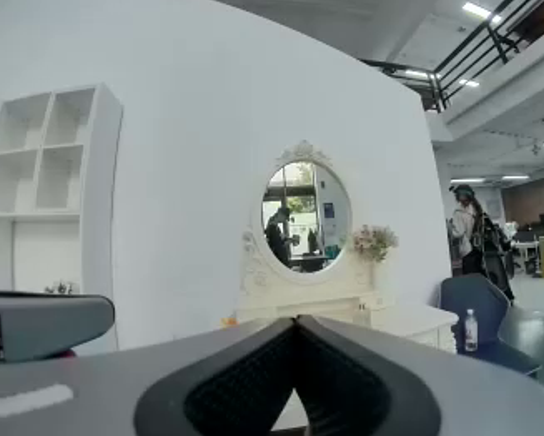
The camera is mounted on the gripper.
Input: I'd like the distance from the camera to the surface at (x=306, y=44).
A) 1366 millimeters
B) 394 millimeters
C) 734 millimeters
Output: A) 1366 millimeters
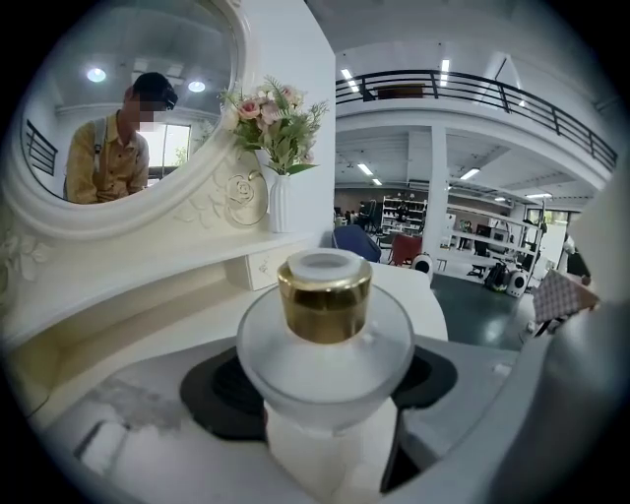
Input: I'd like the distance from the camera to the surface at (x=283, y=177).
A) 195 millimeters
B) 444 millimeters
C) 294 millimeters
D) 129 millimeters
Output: C) 294 millimeters
